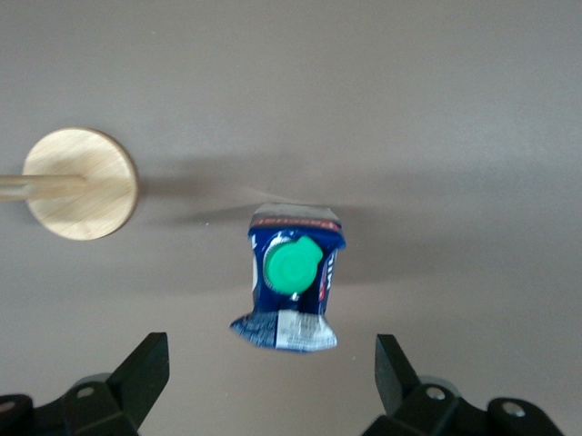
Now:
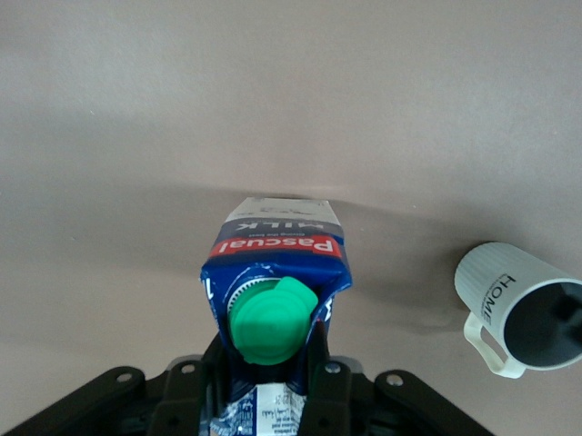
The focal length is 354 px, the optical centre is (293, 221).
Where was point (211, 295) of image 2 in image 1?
moved
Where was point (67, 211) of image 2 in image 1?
[352, 335]
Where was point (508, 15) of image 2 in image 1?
out of view
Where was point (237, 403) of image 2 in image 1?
moved
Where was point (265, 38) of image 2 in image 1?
[505, 169]
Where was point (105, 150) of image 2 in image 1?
[382, 279]
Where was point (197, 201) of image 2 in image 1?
[461, 304]
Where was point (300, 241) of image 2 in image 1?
moved
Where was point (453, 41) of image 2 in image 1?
out of view
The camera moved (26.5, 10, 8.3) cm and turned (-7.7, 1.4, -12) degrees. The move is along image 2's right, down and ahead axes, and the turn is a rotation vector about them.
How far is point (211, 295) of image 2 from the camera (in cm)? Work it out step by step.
Same point in image 1: it moved, so can't triangulate
Depth by eye ≈ 13.3 cm
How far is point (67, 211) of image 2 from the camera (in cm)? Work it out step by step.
Same point in image 1: (352, 335)
Lens distortion: small
Corrected for the turn = (352, 335) rotated by (7.7, -1.4, 12) degrees = (322, 293)
Disparity in x = 322 - 67 = 255 px
Pixels from centre = 322 - 293 = 29 px
Depth = (focal length · move right - pixels from centre · move ahead) / disparity = (354 · 26.5 - 29 · 8.3) / 255 = (9381 - 240.7) / 255 = 9140.3 / 255 = 35.8 cm
